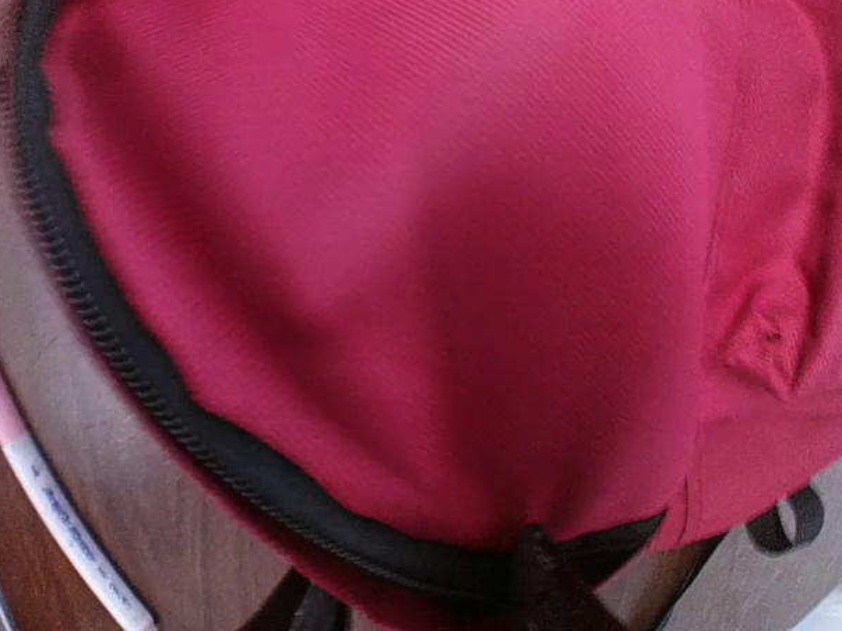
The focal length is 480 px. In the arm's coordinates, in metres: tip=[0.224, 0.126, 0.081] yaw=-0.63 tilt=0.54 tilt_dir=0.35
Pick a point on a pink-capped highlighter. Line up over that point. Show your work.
Pink-capped highlighter: at (23, 455)
Going straight down, the gripper lands at: (430, 546)
Error right in the picture ≈ -0.129 m
Error up in the picture ≈ 0.000 m
Picture right, in the arm's axes = (cos(yaw), sin(yaw)) = (cos(-0.63), sin(-0.63)) = (0.808, -0.589)
Picture up, in the arm's axes = (-sin(yaw), cos(yaw)) = (0.589, 0.808)
Move = error right × picture right + error up × picture up = -0.129 × (0.808, -0.589) + 0.000 × (0.589, 0.808) = (-0.104, 0.076) m
Target = tip + move = (0.224, 0.126) + (-0.104, 0.076) = (0.120, 0.202) m
Distance to move = √((-0.104)² + 0.076²) = 0.129 m
Lined up to begin with (within 0.02 m)? 0.129 ≥ 0.02, so no
